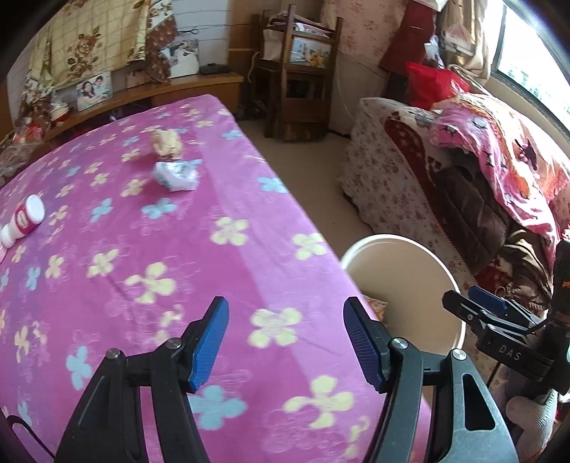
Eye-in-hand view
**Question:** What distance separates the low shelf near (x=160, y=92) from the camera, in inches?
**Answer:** 33.6 in

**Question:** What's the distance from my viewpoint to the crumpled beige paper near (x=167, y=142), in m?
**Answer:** 0.261 m

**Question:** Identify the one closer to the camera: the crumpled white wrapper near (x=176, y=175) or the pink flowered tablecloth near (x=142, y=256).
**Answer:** The pink flowered tablecloth

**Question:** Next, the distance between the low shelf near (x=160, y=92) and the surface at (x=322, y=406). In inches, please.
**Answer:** 55.6 in

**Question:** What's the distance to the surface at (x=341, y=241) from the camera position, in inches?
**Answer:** 32.6 in

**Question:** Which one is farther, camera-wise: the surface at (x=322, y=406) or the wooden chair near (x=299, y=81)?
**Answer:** The wooden chair near (x=299, y=81)

